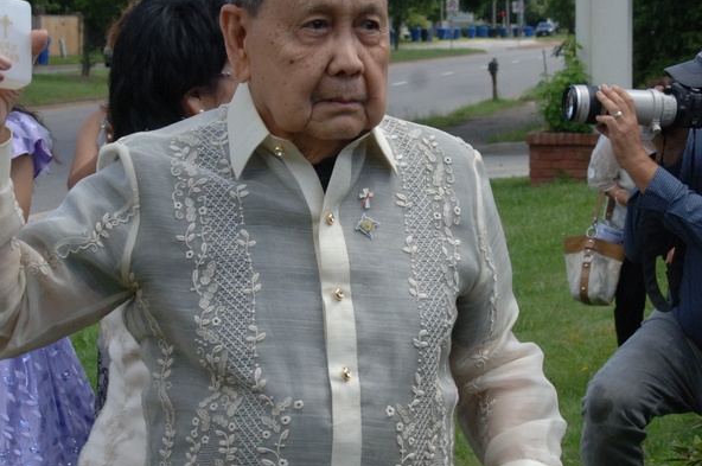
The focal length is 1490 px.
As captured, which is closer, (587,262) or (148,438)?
(148,438)

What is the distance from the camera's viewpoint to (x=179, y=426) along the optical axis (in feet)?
8.23

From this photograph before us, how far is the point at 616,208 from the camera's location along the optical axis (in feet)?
21.0

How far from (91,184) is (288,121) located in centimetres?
36

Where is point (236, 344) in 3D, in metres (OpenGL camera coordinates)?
(-0.19, -0.18, -2.45)

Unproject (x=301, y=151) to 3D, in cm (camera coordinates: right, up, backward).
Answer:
(-9, 14, -261)

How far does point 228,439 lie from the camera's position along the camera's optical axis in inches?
96.2

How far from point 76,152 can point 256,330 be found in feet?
8.30

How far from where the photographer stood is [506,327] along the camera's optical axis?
9.13 ft

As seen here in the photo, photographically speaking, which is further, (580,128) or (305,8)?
(580,128)

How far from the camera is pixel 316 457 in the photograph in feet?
7.98

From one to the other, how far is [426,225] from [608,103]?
222 centimetres

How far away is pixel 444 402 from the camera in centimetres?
260

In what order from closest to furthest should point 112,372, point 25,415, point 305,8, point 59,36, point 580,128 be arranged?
point 305,8
point 112,372
point 25,415
point 580,128
point 59,36

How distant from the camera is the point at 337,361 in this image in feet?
8.03

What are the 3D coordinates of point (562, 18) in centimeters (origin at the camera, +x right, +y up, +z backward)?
(935, 948, -6535)

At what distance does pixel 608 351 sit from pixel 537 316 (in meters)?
1.04

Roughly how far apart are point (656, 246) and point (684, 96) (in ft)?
1.84

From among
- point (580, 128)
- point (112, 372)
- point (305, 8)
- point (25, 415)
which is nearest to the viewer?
point (305, 8)

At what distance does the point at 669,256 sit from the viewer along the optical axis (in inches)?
212

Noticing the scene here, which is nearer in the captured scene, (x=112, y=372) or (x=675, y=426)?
(x=112, y=372)

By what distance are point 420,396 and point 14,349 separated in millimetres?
684

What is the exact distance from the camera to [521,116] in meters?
27.4
